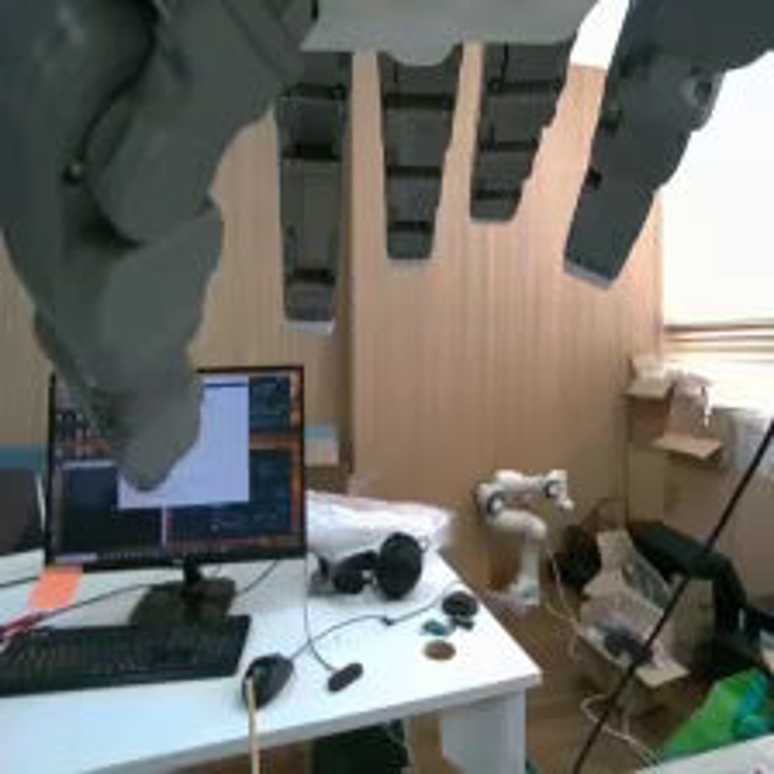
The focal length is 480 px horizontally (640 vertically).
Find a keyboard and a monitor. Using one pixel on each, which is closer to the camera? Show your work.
Keyboard: at (91, 658), depth: about 83.9 cm
Monitor: at (236, 495), depth: about 103.0 cm
Comparison: 83.9 < 103.0
Answer: keyboard
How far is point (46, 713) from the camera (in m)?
0.736
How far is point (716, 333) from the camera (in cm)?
289.5
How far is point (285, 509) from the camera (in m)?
1.039
